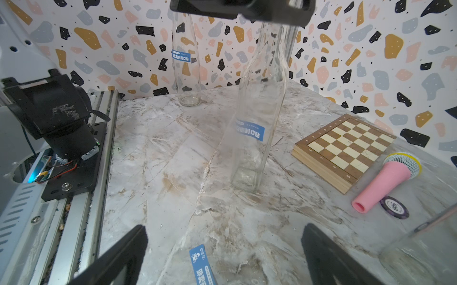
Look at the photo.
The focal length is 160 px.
What is the separation between the fingertips and the chessboard at (346, 148), in centimeters? Reply in plain English.
36.5 centimeters from the fingertips.
